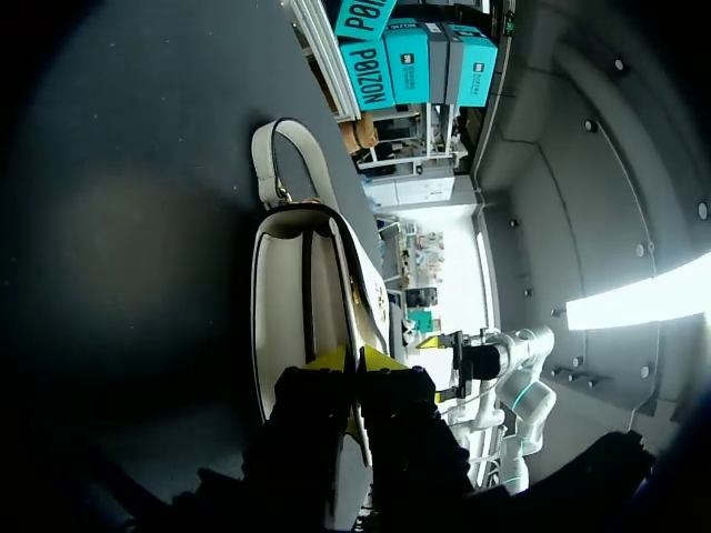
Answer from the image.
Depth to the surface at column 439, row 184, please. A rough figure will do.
About 4.47 metres.

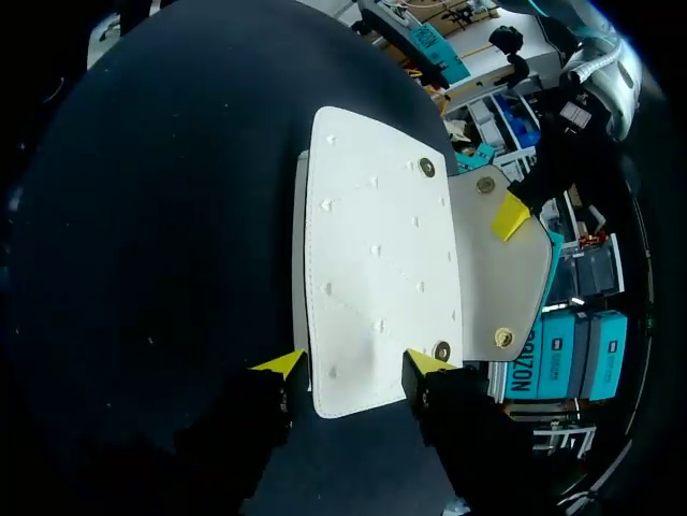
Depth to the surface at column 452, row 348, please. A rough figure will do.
About 0.17 metres.

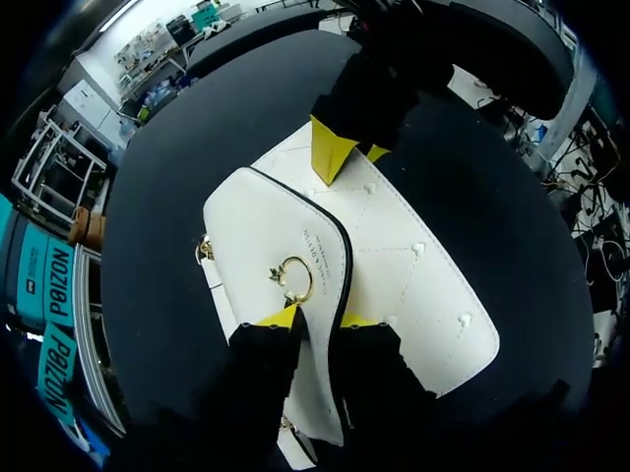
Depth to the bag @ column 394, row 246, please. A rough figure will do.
About 0.11 metres.

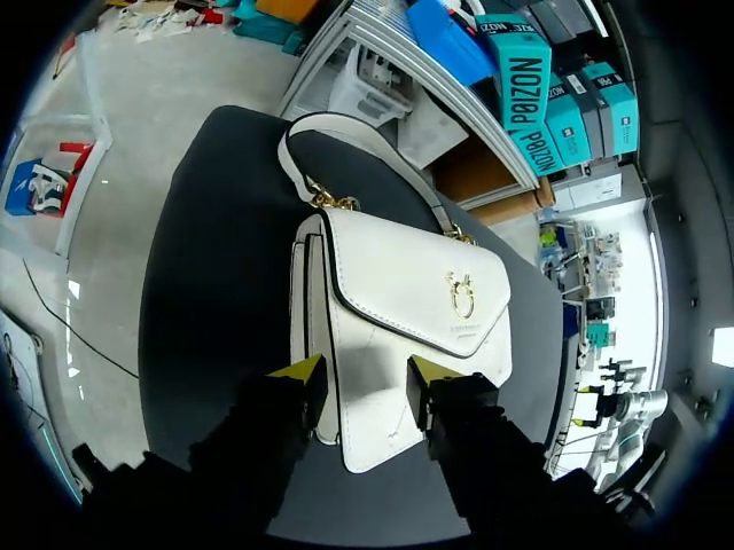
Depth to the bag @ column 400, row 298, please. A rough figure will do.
About 0.12 metres.

